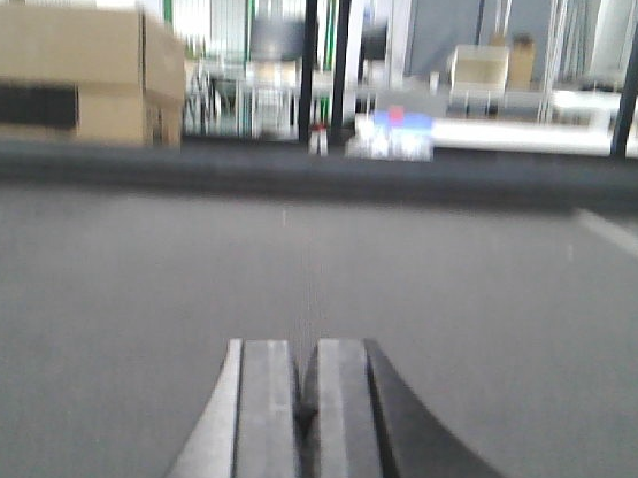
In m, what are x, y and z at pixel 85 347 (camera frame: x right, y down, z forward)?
(-0.193, 0.090, 0.472)

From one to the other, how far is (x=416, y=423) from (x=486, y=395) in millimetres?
372

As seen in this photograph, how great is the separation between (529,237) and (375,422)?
78.7 cm

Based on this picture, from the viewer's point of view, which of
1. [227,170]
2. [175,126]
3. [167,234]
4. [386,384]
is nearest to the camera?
[386,384]

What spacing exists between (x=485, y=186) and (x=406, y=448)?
90.9 cm

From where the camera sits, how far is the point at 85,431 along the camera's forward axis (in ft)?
1.221

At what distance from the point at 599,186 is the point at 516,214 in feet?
0.452

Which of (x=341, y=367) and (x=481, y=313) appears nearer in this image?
(x=341, y=367)

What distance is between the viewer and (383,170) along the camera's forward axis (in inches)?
36.98

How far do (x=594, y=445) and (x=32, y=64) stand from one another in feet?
3.086

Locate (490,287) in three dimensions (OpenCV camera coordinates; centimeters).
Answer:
(19.0, 5.4, 64.2)

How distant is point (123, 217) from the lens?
811mm

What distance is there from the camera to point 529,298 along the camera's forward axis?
2.030 feet

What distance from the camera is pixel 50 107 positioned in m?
0.943

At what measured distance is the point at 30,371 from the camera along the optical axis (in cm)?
43.4

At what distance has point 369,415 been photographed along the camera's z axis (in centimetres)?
9.4

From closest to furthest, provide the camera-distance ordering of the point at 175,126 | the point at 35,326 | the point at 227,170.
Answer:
1. the point at 35,326
2. the point at 227,170
3. the point at 175,126

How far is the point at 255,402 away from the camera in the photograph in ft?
0.308

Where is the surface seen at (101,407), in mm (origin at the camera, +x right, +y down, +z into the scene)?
(-151, 117, 397)

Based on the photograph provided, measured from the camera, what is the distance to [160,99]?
1022 millimetres

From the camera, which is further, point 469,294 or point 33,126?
point 33,126

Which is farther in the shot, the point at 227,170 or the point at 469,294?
the point at 227,170

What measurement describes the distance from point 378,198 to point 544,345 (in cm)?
48.2
